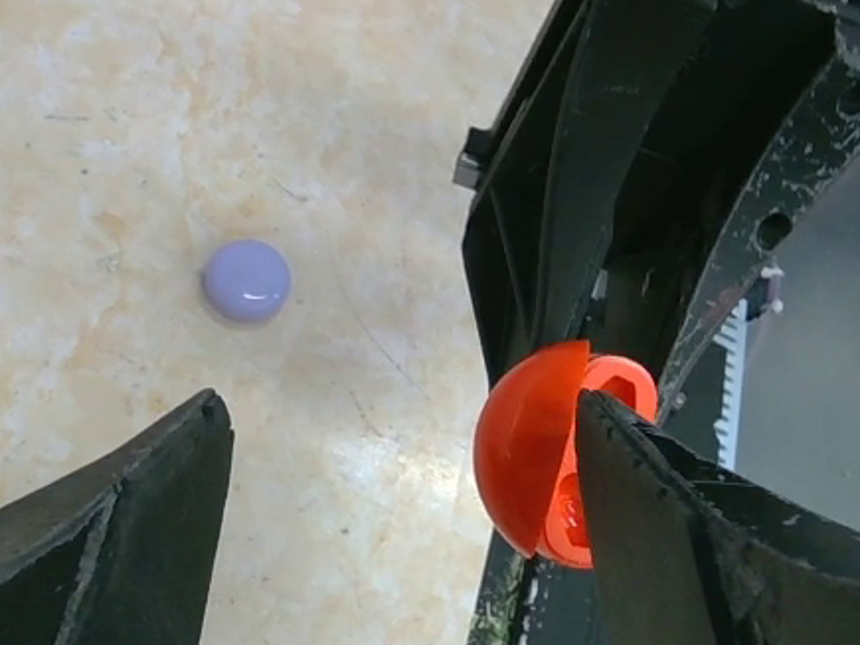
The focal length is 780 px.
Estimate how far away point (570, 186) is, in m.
0.173
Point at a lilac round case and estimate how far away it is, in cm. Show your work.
Pixel: (246, 281)
Edge pixels: (202, 281), (291, 281)
Apparent size = 291 − 202 = 89 px
Physical size ≈ 5.1 cm
Depth = focal length × physical size ÷ apparent size = 780 × 5.1 ÷ 89 = 44.7 cm
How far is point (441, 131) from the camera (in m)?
0.564
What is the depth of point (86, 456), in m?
0.401
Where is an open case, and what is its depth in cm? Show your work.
Pixel: (532, 454)
Edge pixels: (512, 547), (593, 354)
Apparent size = √((593 − 512)² + (547 − 354)²) = 209 px
Physical size ≈ 4.5 cm
Depth = focal length × physical size ÷ apparent size = 780 × 4.5 ÷ 209 = 16.8 cm
